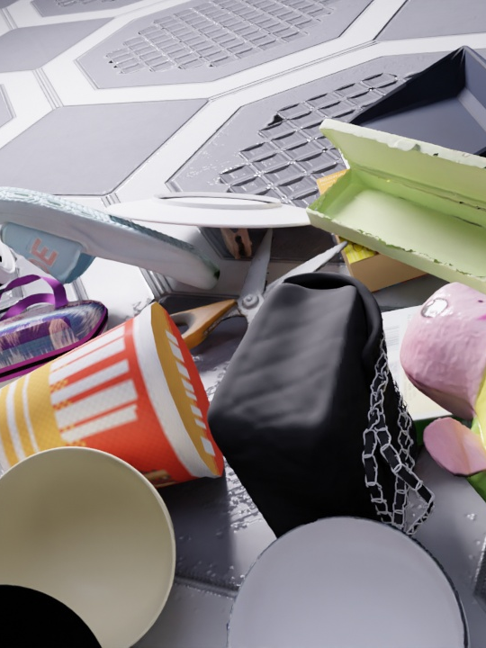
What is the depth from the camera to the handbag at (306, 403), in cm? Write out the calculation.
Edges: (316, 272), (316, 521)
Physical size across the line of sight ≈ 13.9 cm
Size in the image = 521 − 272 = 249 px
Focal length ≈ 830 px
Depth = focal length × physical size / size in the image = 830 × 13.9 / 249 = 46.3 cm
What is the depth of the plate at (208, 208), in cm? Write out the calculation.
Edges: (107, 210), (306, 210)
Physical size across the line of sight ≈ 19.0 cm
Size in the image = 306 − 107 = 199 px
Depth = focal length × physical size / size in the image = 830 × 19.0 / 199 = 79.2 cm
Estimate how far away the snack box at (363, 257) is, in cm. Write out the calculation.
Edges: (318, 179), (399, 283)
Physical size across the line of sight ≈ 11.7 cm
Size in the image = √((399 − 318)² + (283 − 179)²) = 132 px
Depth = focal length × physical size / size in the image = 830 × 11.7 / 132 = 73.6 cm
